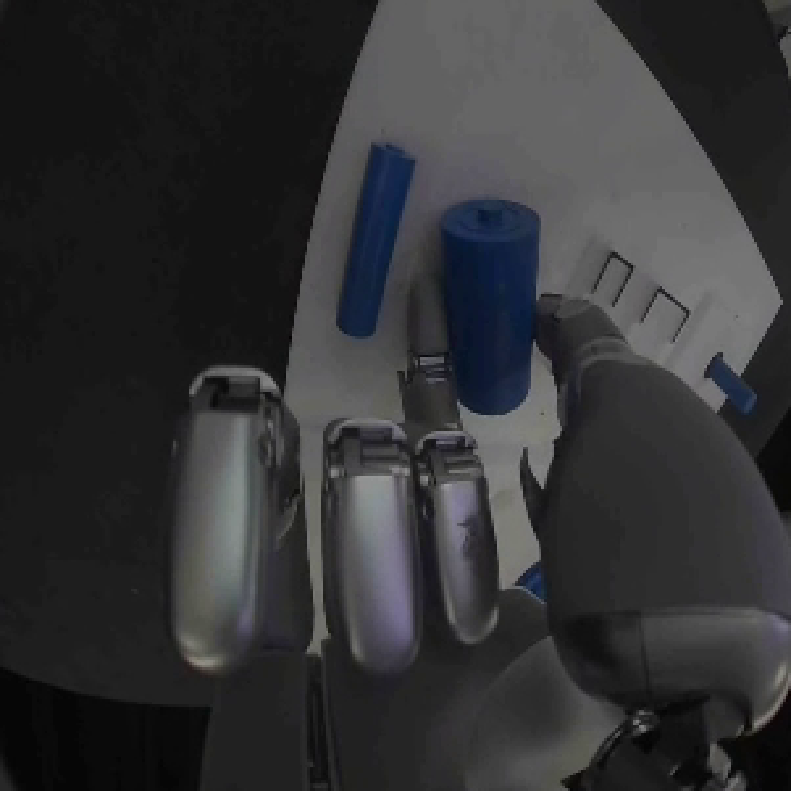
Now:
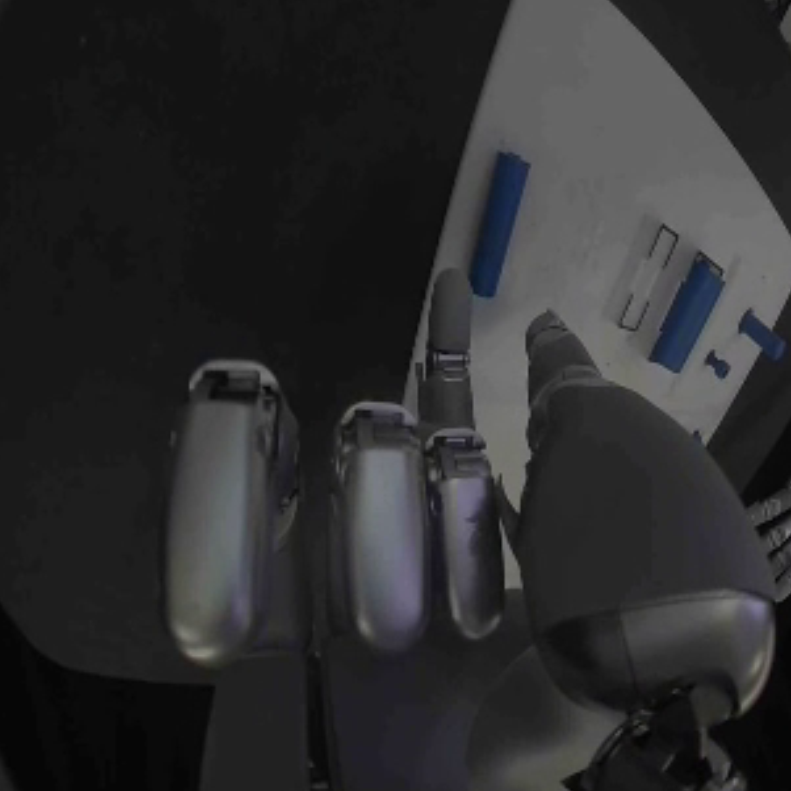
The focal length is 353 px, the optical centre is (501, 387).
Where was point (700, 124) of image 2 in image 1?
[669, 129]
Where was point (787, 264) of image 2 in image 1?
[763, 303]
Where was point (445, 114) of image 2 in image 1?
[310, 92]
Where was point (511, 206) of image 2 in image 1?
[387, 215]
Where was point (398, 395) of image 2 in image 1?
hidden
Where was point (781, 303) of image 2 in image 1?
[753, 347]
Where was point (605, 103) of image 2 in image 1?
[539, 86]
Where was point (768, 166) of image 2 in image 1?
[749, 192]
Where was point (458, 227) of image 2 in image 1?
[328, 240]
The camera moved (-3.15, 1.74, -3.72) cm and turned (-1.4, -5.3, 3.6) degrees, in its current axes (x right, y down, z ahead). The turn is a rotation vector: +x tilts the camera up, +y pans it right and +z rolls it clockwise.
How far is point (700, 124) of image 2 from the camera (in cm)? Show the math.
Match in image 1: (669, 129)
Lens distortion: too large to triangulate
Depth by eye ≈ 16.7 cm
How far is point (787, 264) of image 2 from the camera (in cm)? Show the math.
Match in image 1: (763, 303)
Lens distortion: too large to triangulate
Depth by eye ≈ 28.4 cm
